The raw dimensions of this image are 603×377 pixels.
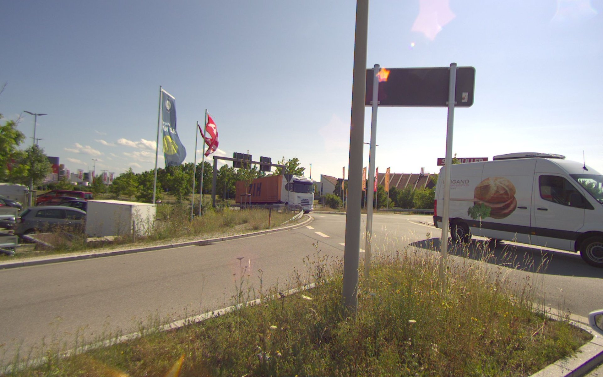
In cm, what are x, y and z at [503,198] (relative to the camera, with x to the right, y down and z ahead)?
(578, 21, 894)

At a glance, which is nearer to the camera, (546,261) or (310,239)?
(546,261)

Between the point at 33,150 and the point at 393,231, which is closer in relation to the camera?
the point at 393,231

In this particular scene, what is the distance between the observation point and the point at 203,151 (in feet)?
68.4

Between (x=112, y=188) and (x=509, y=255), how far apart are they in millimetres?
58590

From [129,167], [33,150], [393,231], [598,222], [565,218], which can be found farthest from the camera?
[129,167]

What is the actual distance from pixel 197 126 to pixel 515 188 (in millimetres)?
22566

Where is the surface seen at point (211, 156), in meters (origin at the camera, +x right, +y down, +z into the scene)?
(-12.40, -4.47, 41.67)

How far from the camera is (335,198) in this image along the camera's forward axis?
7435cm

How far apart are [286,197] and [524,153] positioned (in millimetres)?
24367

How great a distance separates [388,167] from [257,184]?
25.4m

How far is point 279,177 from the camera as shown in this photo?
3353cm

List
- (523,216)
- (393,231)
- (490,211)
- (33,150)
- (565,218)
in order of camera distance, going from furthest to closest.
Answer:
1. (33,150)
2. (393,231)
3. (490,211)
4. (523,216)
5. (565,218)

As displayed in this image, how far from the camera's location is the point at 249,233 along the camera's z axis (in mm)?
10865

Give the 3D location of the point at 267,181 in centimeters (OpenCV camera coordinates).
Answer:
(-428, -102, 3604)

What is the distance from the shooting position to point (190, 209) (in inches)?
957

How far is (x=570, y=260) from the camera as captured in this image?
7.32 meters

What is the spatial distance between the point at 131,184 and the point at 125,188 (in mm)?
1438

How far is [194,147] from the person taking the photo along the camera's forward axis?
2446cm

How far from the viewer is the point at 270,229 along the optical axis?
11889 mm

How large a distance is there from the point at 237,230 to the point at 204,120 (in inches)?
509

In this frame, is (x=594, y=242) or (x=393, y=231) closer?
(x=594, y=242)

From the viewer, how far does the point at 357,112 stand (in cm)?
311
